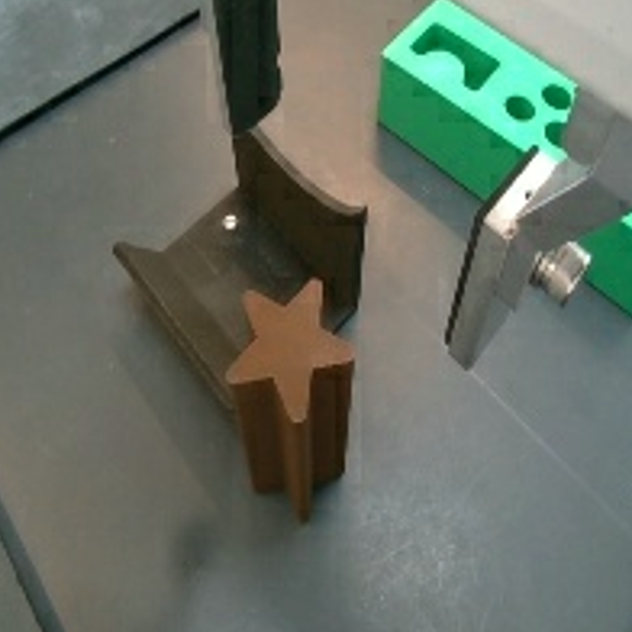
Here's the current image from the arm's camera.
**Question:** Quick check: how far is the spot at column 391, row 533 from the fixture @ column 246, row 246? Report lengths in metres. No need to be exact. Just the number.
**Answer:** 0.17

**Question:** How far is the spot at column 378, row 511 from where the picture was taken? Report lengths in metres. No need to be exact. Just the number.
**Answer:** 0.28

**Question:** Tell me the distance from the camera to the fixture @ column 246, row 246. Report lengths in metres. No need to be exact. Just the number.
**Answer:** 0.36

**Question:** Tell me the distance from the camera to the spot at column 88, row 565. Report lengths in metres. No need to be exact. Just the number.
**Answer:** 0.27

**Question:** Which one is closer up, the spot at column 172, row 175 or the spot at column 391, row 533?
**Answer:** spot at column 391, row 533

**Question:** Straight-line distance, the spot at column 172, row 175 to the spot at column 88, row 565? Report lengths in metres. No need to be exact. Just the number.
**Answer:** 0.22

